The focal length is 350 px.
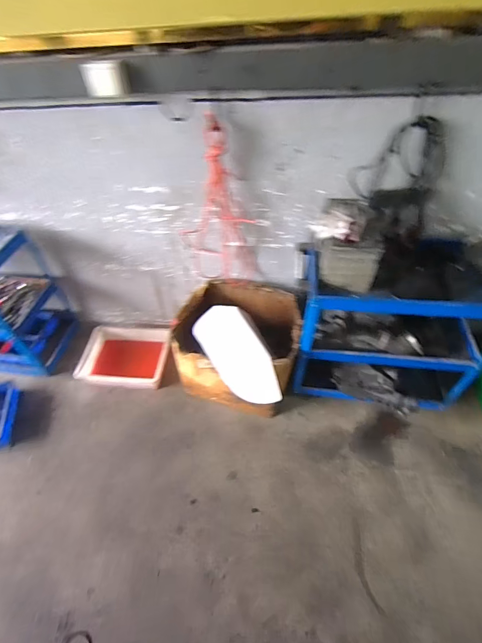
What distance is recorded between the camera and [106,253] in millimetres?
1700

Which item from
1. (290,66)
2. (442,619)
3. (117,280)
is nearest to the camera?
(290,66)

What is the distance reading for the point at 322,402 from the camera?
1.776 meters

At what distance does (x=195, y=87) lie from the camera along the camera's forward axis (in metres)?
1.076

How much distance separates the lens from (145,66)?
102.6 cm

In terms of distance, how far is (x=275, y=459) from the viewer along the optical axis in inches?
62.14

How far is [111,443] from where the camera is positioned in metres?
1.647

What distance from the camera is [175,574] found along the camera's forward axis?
1.289m

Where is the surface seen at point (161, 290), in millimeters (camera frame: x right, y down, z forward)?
(-424, -167, 1830)

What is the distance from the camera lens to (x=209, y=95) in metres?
1.094

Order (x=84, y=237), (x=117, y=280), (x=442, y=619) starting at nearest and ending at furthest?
1. (x=442, y=619)
2. (x=84, y=237)
3. (x=117, y=280)

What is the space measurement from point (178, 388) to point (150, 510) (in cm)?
61.0

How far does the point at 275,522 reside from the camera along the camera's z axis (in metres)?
1.376

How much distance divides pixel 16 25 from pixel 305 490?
6.164ft

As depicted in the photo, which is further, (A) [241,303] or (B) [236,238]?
(A) [241,303]

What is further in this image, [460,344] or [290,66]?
[460,344]

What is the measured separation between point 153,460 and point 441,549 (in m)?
1.194

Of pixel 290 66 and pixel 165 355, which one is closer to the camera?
pixel 290 66

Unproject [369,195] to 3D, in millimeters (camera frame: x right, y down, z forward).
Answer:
(441, -434, 1212)

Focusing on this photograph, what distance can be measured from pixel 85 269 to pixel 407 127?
1495 millimetres

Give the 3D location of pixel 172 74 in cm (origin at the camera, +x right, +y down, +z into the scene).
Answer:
(-20.9, -75.1, 104.6)

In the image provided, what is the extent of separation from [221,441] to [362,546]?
68.5 centimetres

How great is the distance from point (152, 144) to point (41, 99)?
38.7 cm
